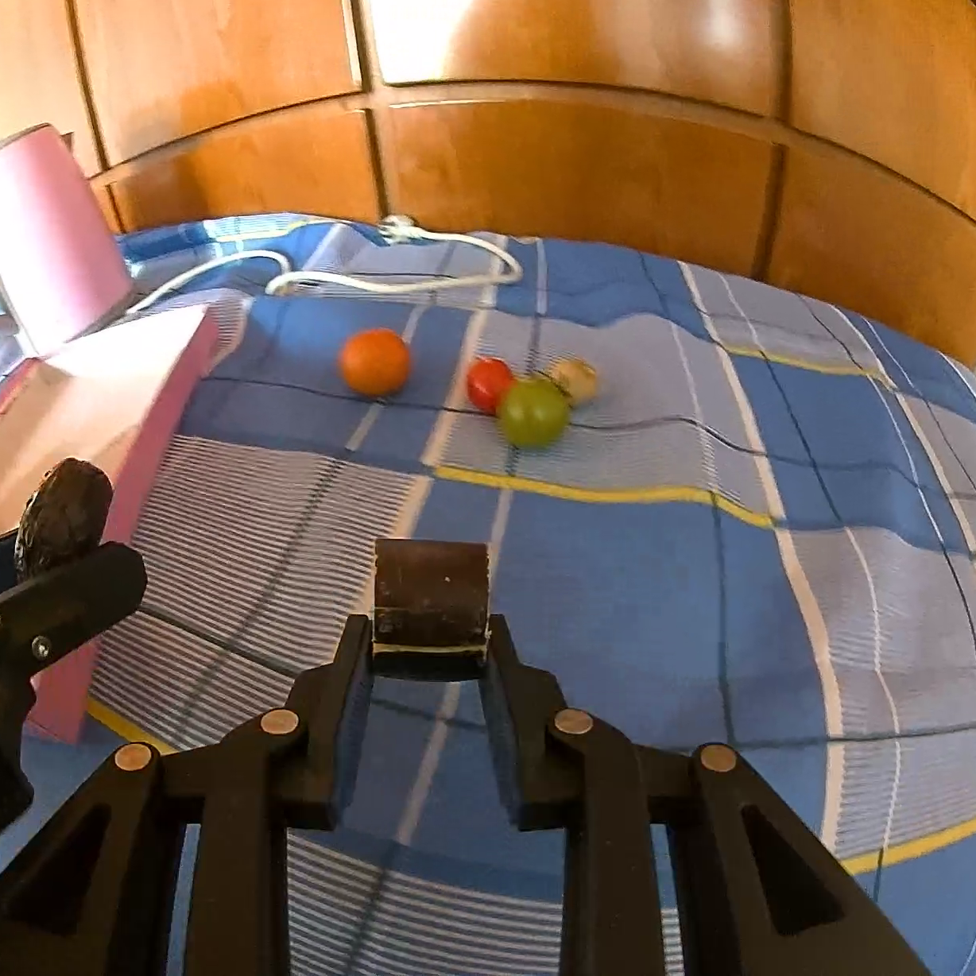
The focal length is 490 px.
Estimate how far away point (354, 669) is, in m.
0.094
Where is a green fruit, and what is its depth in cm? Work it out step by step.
Position in the image: (534, 411)
Edge pixels: (507, 439), (558, 388)
Size in pixels = sqrt((558 - 507)**2 + (439 - 388)**2) = 72 px
Actual size ~ 3.3 cm
Depth = focal length * actual size / size in pixels = 490 * 3.3 / 72 = 22.5 cm
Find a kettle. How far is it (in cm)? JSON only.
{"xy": [57, 274], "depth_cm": 32.4}
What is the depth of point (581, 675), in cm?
14.6
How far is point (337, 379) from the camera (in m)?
0.274
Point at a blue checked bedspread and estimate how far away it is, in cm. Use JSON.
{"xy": [794, 544], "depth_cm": 16.9}
